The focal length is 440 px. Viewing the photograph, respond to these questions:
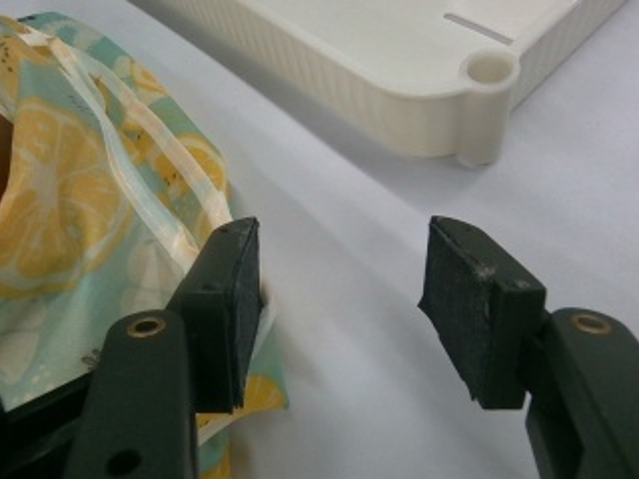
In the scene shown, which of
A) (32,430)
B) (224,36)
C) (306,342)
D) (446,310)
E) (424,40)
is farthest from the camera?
(224,36)

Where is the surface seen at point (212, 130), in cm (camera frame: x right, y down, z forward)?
(-4.9, -5.0, 20.0)

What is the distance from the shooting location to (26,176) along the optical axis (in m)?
0.110

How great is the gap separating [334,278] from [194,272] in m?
0.077

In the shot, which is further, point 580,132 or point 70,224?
point 580,132

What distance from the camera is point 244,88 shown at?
0.208m

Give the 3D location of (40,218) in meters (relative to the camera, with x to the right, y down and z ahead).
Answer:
(-0.073, -0.005, 0.112)

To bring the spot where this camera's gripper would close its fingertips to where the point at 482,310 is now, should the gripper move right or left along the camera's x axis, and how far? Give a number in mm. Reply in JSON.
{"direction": "right", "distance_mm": 19}

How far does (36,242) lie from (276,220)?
8.0 centimetres

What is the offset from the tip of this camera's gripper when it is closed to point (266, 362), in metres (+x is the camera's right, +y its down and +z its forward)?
(-0.023, 0.028, 0.008)

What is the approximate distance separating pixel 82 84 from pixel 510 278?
0.456 feet

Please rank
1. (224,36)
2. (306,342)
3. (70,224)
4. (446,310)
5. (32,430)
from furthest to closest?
(224,36) → (306,342) → (70,224) → (446,310) → (32,430)

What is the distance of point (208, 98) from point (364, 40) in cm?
7.9

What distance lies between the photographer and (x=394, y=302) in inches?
5.54

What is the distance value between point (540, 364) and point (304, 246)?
0.100 metres

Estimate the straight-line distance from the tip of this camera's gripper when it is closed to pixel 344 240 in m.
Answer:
0.044

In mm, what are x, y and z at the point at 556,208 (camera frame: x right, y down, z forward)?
(78, -10, 143)

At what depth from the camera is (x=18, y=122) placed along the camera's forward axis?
0.115 meters

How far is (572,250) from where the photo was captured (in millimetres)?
135

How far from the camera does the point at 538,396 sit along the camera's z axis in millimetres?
69

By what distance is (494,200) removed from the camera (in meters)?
0.149

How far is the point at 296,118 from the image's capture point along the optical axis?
0.190m

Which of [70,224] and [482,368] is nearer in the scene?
[482,368]

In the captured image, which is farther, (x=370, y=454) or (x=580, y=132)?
(x=580, y=132)

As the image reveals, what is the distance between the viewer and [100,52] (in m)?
0.211

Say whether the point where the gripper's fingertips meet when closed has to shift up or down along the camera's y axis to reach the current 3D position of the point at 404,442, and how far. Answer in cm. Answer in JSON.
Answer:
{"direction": "down", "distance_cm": 5.0}
